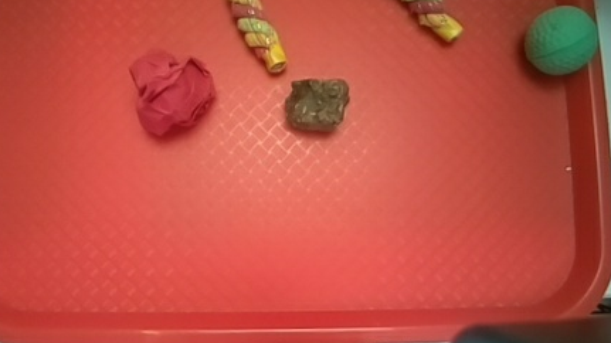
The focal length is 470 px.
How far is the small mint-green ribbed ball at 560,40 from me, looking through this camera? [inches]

Roughly 10.3 inches.

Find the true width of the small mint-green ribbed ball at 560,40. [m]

Roughly 0.041 meters.

